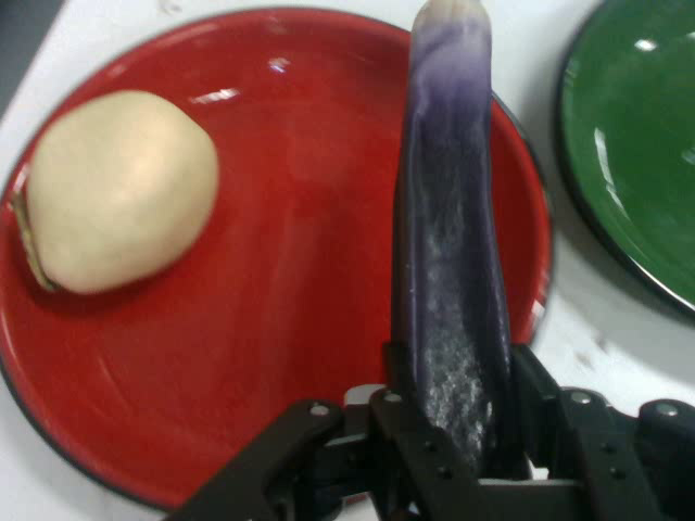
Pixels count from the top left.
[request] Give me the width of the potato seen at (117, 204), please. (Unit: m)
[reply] About 0.086 meters.
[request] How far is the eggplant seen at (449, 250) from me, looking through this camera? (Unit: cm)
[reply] About 18.7 centimeters.
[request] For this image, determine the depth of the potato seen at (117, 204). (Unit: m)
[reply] About 0.260 meters.
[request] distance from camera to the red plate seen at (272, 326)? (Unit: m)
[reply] About 0.299 meters.
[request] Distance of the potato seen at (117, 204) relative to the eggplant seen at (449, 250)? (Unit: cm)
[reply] About 14.1 centimeters.
